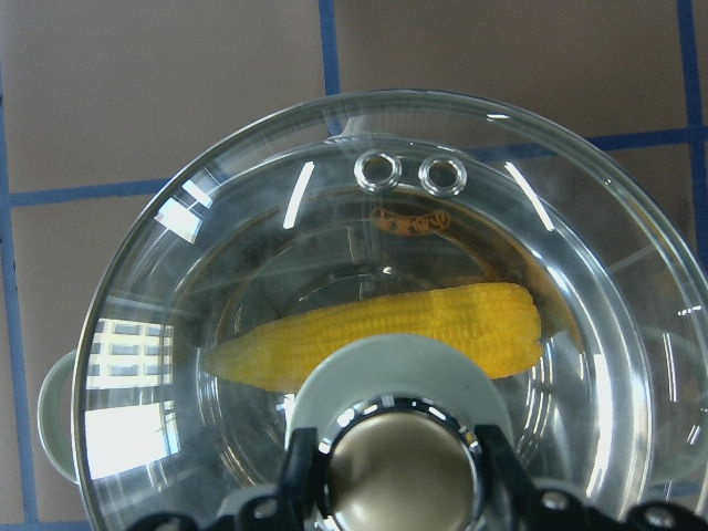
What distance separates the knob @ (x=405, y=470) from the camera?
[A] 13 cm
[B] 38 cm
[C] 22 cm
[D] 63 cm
[A]

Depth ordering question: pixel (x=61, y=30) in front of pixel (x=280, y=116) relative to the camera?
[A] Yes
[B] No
[B]

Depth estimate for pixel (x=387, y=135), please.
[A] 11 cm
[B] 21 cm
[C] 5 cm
[B]

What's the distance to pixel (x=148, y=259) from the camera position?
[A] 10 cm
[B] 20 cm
[B]

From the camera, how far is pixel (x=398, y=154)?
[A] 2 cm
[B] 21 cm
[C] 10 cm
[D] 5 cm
[B]

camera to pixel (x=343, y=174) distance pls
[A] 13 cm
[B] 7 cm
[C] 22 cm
[C]

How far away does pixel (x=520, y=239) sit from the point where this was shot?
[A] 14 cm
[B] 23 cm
[B]

